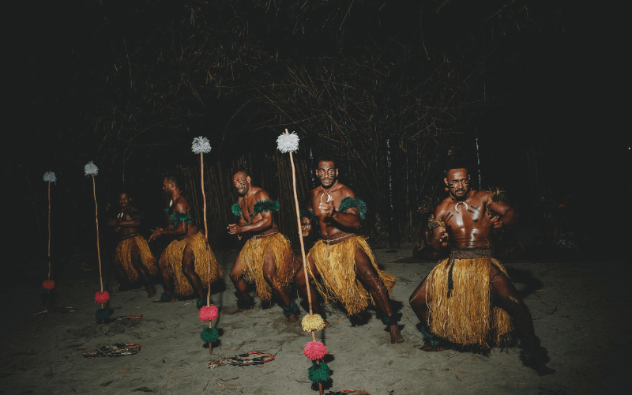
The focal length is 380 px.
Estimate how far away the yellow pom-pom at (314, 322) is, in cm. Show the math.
Edge pixels: (301, 323), (324, 323)
Actual size ~ 16.0 cm
Size in the image = 324 - 301 = 23 px
Depth = focal length * actual size / size in the image = 380 * 16.0 / 23 = 264.3 cm
